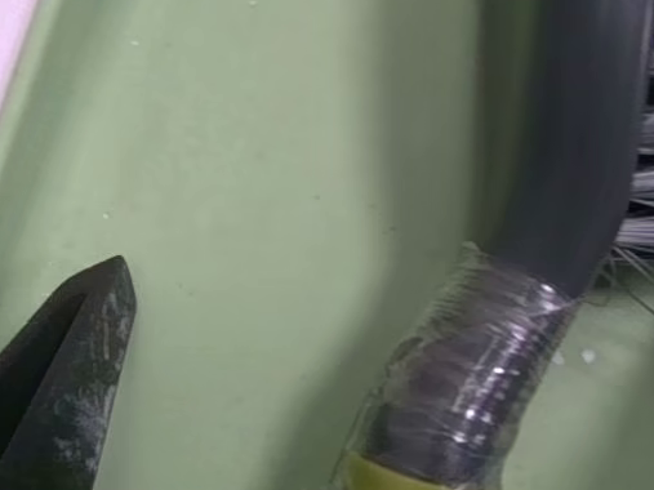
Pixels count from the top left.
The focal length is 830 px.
Operator: Tell me the distance from the viewpoint to the surface at column 550, row 488.
Robot: 5.1 inches
Operator: please estimate depth for the surface at column 445, row 121
Robot: 5.4 inches
Operator: Length of the straight line joining the surface at column 445, row 165 and the surface at column 445, row 121?
Robot: 0.3 inches
